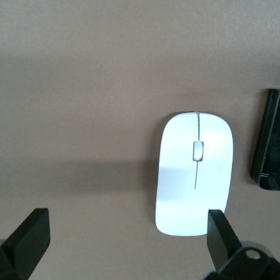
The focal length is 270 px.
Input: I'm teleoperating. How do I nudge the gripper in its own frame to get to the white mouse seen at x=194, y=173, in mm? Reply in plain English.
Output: 47 mm to the right, 19 mm up and 43 mm forward in the gripper frame.
